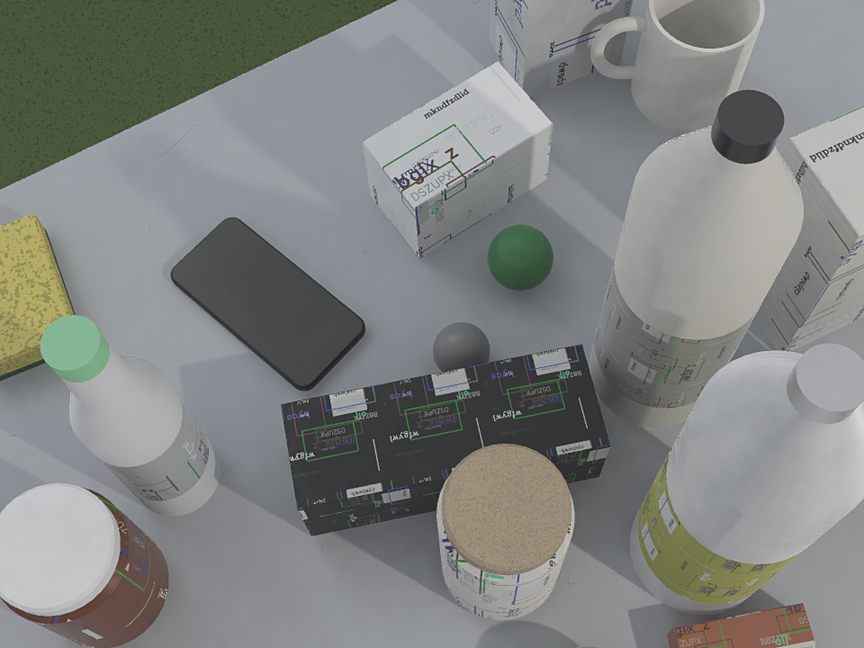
**Tell me how far into the scene the box @ (458, 158) sits, measured from the camera. Reply in plain English.**
Close to 0.796 m.

**Next: the ball @ (520, 257) or the surface at (752, 409), which is closer to the camera? Reply in plain English.**
The surface at (752, 409) is closer.

**Could you work out the distance between the phone @ (268, 303) and the surface at (752, 409)? Reply in plain English.**
roughly 0.413 m

**The surface at (571, 515) and the surface at (569, 472): which is further from the camera? Reply in plain English.**
That would be the surface at (569, 472).

